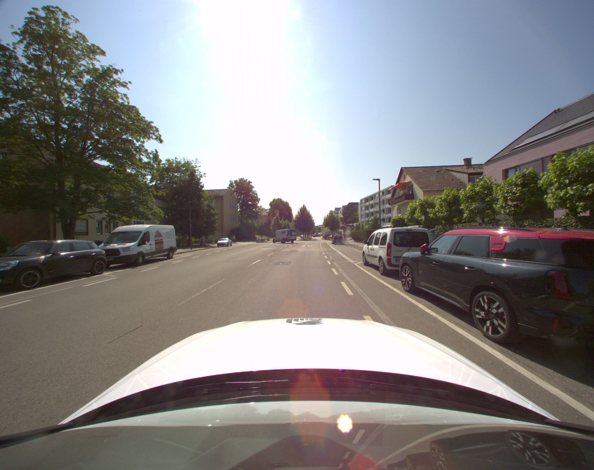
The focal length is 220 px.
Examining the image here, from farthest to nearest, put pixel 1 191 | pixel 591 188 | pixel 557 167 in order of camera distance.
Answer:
pixel 1 191 > pixel 557 167 > pixel 591 188

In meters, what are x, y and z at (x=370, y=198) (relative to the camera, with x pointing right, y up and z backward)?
(24.07, 12.15, -77.27)

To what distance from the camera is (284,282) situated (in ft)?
23.5

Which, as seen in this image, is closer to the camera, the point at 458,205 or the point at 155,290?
the point at 155,290

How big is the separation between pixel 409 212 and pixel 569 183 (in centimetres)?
1087

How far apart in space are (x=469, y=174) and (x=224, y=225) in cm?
5490

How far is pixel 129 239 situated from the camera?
544 inches

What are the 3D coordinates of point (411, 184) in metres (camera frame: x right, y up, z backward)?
(16.50, 7.29, -33.26)

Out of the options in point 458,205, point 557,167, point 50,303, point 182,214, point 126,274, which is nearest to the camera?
point 50,303

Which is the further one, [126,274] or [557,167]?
[126,274]

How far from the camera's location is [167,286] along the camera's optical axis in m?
6.73

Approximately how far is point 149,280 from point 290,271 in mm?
5194

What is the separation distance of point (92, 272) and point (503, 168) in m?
25.3

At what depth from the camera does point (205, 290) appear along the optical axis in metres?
6.30

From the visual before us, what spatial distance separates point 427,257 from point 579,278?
248cm

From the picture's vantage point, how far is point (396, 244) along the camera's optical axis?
24.2 feet

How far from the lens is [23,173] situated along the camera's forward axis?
564 inches

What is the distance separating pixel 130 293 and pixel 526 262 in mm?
8420

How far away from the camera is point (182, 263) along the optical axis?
13.0 meters

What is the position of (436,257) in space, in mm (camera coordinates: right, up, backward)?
(2812, -479, -4618)

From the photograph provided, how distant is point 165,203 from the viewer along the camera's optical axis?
37.1 meters

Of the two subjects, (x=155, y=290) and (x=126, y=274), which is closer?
(x=155, y=290)

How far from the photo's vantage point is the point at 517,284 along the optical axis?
280 cm
